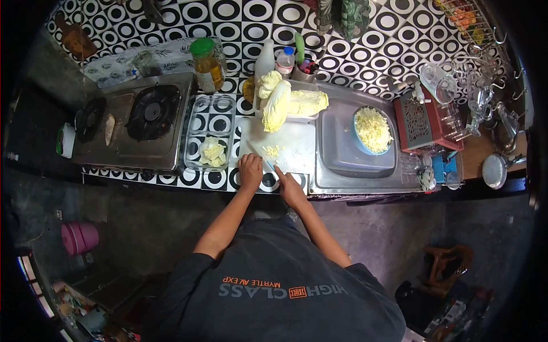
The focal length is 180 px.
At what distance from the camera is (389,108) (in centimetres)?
78.4

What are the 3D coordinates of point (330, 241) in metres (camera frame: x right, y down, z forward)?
(0.160, 0.210, 0.435)

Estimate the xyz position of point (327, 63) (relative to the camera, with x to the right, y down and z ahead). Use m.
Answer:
(0.222, -0.416, 0.602)

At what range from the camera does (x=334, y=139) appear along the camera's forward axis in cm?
69.2

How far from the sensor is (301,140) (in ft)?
2.168

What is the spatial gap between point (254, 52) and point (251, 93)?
0.175 m

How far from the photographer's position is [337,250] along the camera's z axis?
1.358 feet

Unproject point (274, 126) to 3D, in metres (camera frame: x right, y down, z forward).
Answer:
(0.004, -0.123, 0.539)

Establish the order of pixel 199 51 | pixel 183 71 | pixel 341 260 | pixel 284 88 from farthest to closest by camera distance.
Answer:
1. pixel 183 71
2. pixel 284 88
3. pixel 199 51
4. pixel 341 260

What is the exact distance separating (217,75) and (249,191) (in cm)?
46.4

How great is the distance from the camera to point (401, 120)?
0.722 metres

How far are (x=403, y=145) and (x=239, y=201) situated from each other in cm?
84.6

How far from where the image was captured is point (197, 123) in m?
0.621

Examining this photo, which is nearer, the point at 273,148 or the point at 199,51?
the point at 199,51

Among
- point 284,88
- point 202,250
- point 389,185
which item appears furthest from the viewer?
point 389,185

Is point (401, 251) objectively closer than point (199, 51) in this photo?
No

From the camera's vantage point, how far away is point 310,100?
1.851 ft

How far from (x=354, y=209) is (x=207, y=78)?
1.674 metres

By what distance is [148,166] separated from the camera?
504 millimetres

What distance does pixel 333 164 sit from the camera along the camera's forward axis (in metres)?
0.698

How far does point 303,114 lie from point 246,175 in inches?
11.31

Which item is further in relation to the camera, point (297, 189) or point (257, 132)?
point (257, 132)

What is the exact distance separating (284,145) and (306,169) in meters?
0.122
